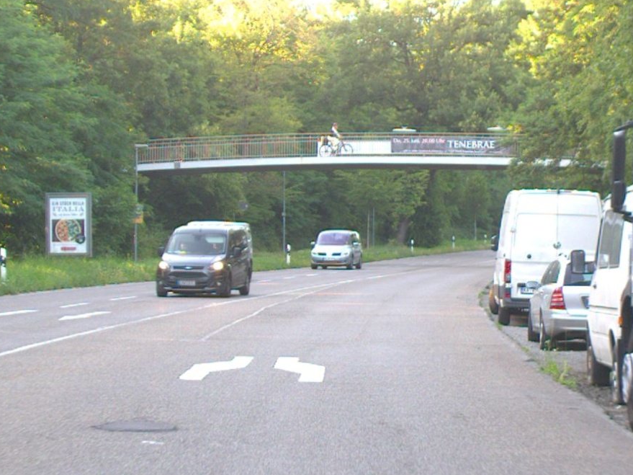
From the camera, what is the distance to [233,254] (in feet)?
201

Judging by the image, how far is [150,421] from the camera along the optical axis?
19.5m

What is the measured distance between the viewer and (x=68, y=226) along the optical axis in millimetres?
76974

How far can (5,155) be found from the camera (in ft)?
256

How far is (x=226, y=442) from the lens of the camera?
18080mm

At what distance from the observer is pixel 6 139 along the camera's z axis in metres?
78.7
